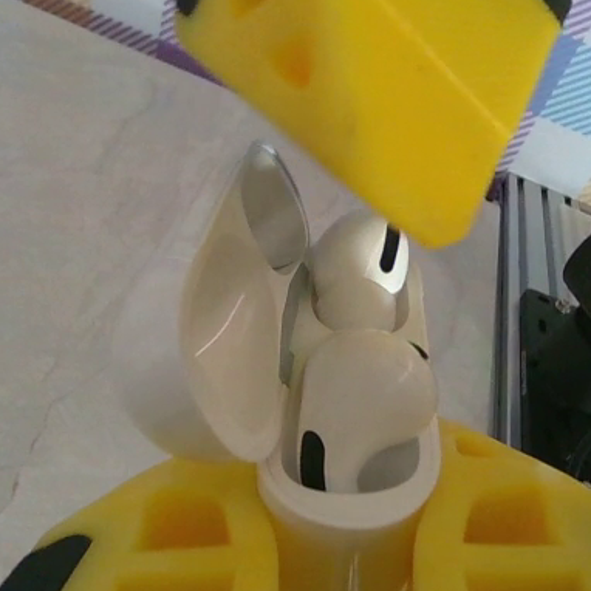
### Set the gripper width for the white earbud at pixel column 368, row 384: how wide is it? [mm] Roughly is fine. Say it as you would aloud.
fifteen millimetres

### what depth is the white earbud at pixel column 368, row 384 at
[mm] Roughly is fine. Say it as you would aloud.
sixty-nine millimetres

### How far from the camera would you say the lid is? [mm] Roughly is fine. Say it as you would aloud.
sixty-one millimetres

